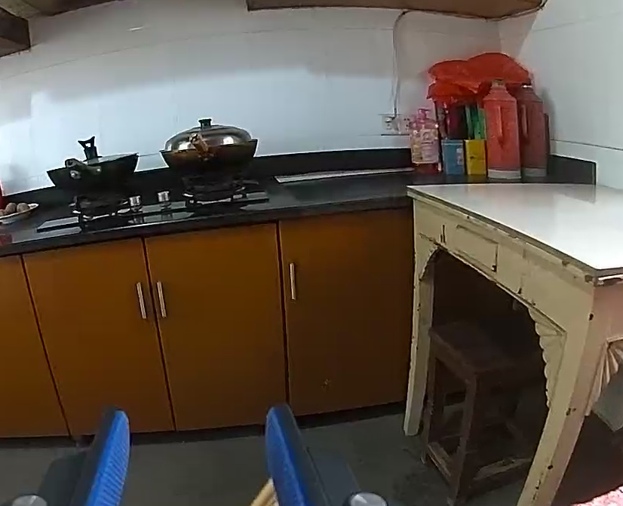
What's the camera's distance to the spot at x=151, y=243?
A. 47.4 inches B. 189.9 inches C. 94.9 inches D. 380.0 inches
A
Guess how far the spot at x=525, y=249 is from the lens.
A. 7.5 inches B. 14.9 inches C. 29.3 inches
C
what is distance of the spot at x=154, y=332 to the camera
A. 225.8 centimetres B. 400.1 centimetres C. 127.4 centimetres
C
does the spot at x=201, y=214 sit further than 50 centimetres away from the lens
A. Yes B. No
A
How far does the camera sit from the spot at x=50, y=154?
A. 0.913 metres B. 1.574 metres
B
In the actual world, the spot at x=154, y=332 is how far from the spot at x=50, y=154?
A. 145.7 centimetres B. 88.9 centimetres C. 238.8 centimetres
B
